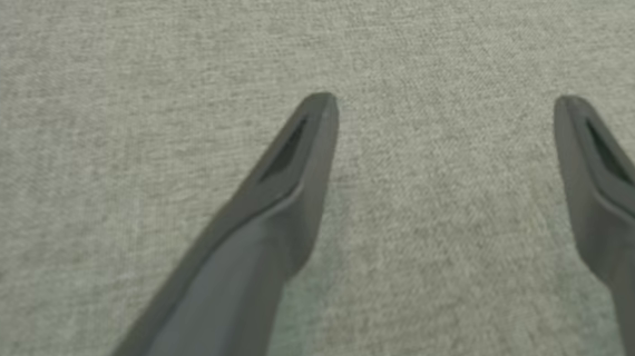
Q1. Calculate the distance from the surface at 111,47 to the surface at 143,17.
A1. 1.6 cm

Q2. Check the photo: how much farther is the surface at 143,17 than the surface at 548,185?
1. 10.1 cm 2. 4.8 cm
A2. 2. 4.8 cm

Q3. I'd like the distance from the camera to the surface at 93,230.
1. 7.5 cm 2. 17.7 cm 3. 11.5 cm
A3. 3. 11.5 cm

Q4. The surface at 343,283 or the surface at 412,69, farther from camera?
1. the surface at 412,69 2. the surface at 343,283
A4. 1. the surface at 412,69

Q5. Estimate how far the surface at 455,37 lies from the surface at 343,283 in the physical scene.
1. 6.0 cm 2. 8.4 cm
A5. 2. 8.4 cm

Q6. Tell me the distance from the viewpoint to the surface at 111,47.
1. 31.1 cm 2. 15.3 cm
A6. 2. 15.3 cm

